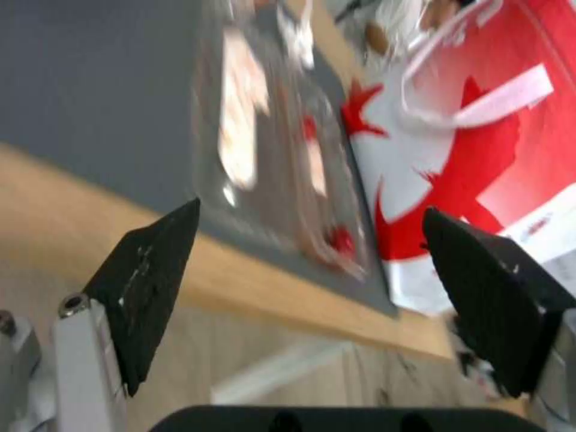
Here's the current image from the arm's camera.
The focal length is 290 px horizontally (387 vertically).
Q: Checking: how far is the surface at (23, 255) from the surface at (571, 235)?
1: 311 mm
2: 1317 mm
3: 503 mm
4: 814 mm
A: 3
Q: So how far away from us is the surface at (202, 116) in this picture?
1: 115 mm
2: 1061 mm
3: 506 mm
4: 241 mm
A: 4
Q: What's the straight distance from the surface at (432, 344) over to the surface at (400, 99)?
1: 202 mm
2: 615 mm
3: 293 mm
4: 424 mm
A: 3
